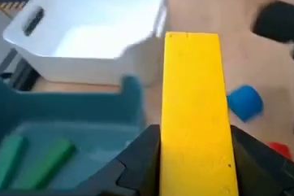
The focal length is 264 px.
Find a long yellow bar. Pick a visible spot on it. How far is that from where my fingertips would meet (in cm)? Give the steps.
Where the fingertips would meet: pixel (192, 141), depth ~ 11.0 cm
Long yellow bar: pixel (194, 118), depth ~ 9.5 cm
Forward = object depth - fingertip depth = 9.5 - 11.0 = -1.5 cm
Right of the fingertips ~ 0.0 cm
Down from the fingertips ~ -1.1 cm
Distance = sqrt(forward**2 + right**2 + down**2) = sqrt((-1.5)**2 + 0.0**2 + (-1.1)**2) = 1.9 cm
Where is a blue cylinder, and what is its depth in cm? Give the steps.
Position in the image: (244, 101)
Opposite edges: (236, 88), (253, 117)
Size in the image = sqrt((253 - 236)**2 + (117 - 88)**2) = 34 px
Real size ~ 3.7 cm
Distance = focal length * real size / size in the image = 264 * 3.7 / 34 = 28.7 cm
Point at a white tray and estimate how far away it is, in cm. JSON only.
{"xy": [93, 28], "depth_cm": 44.2}
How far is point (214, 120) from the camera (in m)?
0.095
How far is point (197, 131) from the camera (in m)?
0.093
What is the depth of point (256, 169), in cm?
7.3
